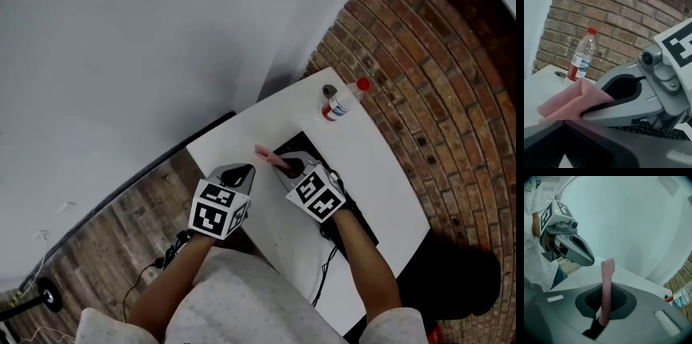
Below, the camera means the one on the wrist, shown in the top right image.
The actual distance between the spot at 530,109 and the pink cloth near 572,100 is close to sixteen centimetres.
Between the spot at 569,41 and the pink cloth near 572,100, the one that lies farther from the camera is the spot at 569,41.
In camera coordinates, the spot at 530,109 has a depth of twenty-two centimetres.
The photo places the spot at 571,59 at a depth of fifty-seven centimetres.
